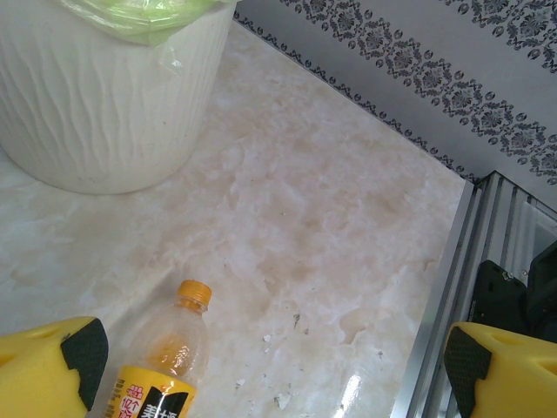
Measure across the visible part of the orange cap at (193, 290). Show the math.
True span ≈ 2.8 cm
Endpoints: (180, 285), (209, 297)
Span in the image = √((209 - 180)² + (297 - 285)²) = 31 px
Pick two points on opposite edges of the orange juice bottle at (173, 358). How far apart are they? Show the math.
True span ≈ 6.3 cm
Endpoints: (132, 342), (204, 370)
Span in the image = √((204 - 132)² + (370 - 342)²) = 77 px
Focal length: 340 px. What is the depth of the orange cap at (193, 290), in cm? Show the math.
Depth = focal length × true span / span in the image = 340 × 2.8 / 31 = 30.7 cm
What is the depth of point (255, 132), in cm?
48.2
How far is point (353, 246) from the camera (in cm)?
43.0
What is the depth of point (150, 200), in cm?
37.9
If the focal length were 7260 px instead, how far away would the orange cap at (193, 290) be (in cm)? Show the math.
Depth = focal length × true span / span in the image = 7260 × 2.8 / 31 = 655.7 cm
